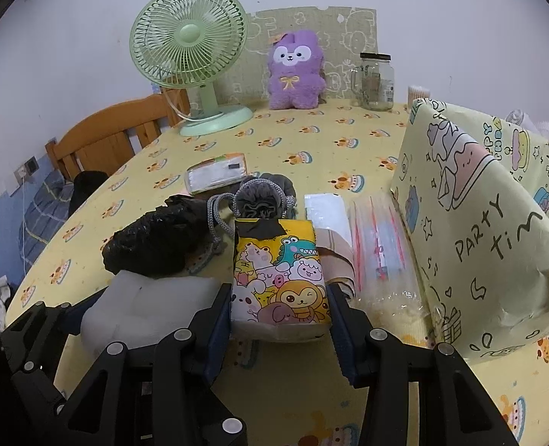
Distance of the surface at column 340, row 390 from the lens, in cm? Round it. 9 centimeters.
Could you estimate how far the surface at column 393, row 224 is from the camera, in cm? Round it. 17 centimeters.
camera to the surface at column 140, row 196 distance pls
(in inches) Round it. 11 inches.
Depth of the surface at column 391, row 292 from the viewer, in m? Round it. 0.13 meters.
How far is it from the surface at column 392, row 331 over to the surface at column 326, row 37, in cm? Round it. 64 centimeters.
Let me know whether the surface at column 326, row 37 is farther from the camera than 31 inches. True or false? False.
